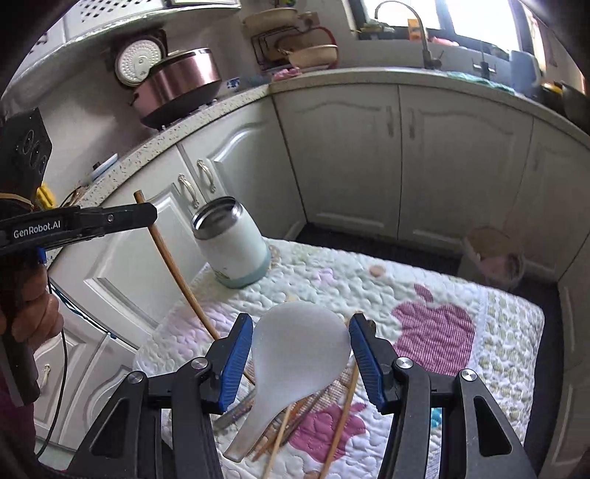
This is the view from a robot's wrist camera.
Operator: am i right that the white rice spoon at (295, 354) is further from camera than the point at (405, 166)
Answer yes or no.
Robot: No
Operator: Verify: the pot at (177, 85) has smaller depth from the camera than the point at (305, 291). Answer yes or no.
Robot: No
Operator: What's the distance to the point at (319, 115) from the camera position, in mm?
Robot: 680 millimeters
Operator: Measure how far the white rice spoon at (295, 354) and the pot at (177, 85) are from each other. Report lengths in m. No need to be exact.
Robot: 0.71 meters
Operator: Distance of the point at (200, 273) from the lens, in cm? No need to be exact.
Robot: 42 centimeters
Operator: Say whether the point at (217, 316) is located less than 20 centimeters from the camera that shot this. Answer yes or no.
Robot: No
